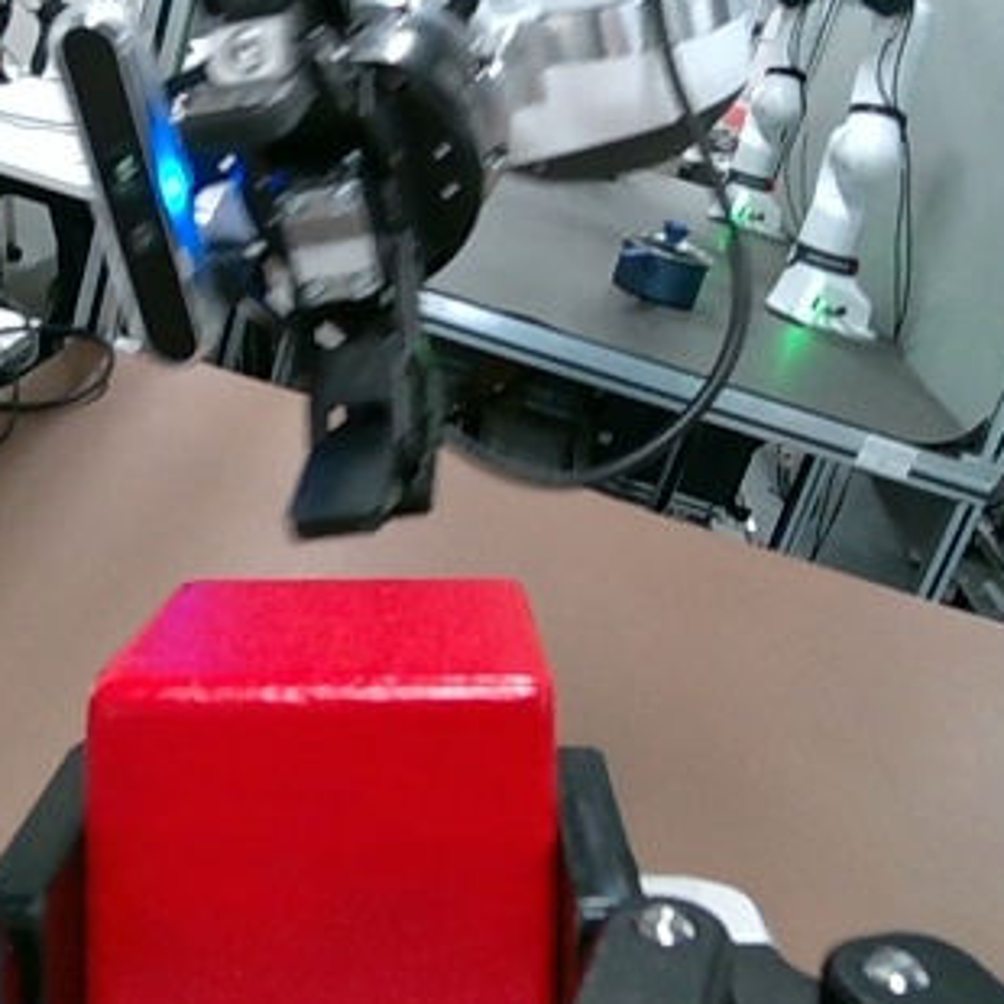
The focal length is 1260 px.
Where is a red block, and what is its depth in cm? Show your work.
Position in the image: (319, 759)
Endpoints: (89, 840), (555, 840)
Size in pixels = 555 - 89 = 466 px
Actual size: about 4.8 cm
Distance from the camera = focal length * actual size / size in pixels = 1260 * 4.8 / 466 = 13.0 cm
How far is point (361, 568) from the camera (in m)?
1.009
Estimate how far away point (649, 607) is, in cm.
110.4
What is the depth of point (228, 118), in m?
0.407
